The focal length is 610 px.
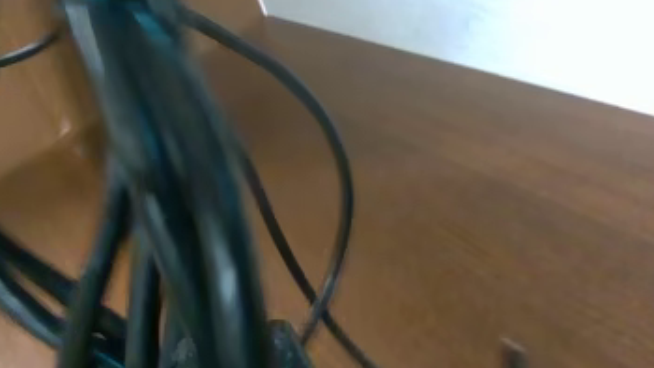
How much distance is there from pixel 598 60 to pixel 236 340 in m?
0.63

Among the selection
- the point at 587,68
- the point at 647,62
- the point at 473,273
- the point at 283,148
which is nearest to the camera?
the point at 473,273

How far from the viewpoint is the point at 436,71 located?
0.79m

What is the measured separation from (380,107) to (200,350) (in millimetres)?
701

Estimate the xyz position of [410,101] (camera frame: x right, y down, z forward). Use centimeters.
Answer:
(9.9, -10.2, 75.4)

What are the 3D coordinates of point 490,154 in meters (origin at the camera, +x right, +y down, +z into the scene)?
(0.164, -0.032, 0.642)

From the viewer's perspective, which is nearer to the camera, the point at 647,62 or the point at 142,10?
the point at 142,10

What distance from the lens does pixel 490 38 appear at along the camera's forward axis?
71.4 centimetres

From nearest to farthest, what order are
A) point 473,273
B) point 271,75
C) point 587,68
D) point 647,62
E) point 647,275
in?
point 647,275
point 473,273
point 647,62
point 587,68
point 271,75

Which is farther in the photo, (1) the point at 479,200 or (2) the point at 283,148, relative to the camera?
(2) the point at 283,148

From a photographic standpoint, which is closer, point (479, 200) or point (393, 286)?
point (393, 286)

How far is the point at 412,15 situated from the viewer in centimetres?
79.1

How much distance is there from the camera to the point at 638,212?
1.763ft

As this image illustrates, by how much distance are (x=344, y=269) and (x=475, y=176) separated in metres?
0.16

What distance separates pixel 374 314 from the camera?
0.53 metres

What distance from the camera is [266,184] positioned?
2.314ft

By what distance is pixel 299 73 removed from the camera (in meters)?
0.89

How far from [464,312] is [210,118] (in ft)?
1.49

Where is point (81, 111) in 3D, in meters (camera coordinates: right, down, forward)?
(-0.406, -0.120, 0.956)

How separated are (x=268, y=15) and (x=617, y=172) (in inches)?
27.62

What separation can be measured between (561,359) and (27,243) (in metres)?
0.62

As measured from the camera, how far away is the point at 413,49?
0.83 meters

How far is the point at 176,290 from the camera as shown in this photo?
8.3 cm
